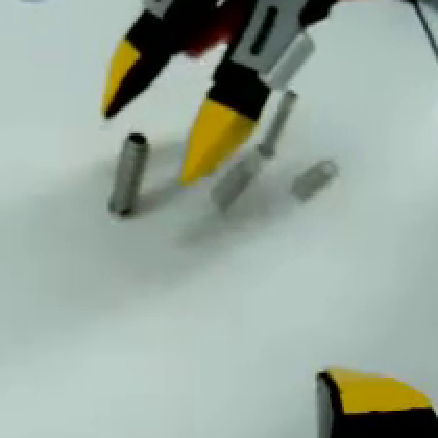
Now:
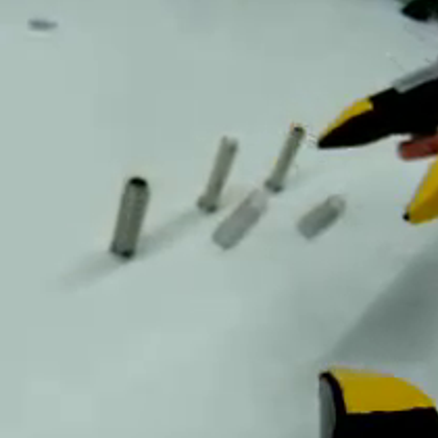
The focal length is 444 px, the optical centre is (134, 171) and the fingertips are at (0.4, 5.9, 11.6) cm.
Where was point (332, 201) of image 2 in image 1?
[324, 164]
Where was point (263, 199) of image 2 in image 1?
[256, 162]
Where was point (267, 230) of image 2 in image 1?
[261, 192]
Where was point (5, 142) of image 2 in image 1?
out of view
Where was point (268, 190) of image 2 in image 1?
[260, 154]
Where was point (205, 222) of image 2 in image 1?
[201, 181]
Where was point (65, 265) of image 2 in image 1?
[59, 231]
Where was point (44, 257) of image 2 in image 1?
[41, 218]
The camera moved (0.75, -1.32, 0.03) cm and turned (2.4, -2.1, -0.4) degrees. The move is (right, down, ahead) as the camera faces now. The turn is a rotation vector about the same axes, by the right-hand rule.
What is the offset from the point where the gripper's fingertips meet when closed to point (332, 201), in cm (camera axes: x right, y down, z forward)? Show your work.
In image 1: (324, 164)
Lens distortion: too large to triangulate
Depth ~ 33.0 cm
Right of the camera ~ 15.9 cm
Down from the camera ~ 2.4 cm
From the fingertips = (right, down, depth) - fingertips = (15.9, 2.4, 33.0) - (0.4, 5.9, 11.6) = (15.5, -3.5, 21.4) cm
Between the fingers? no
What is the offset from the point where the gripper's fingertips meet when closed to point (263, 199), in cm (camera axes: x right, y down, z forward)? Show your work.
In image 1: (256, 162)
Lens distortion: too large to triangulate
Depth ~ 31.9 cm
Right of the camera ~ 9.6 cm
Down from the camera ~ 2.1 cm
From the fingertips = (right, down, depth) - fingertips = (9.6, 2.1, 31.9) - (0.4, 5.9, 11.6) = (9.2, -3.8, 20.3) cm
Between the fingers? no
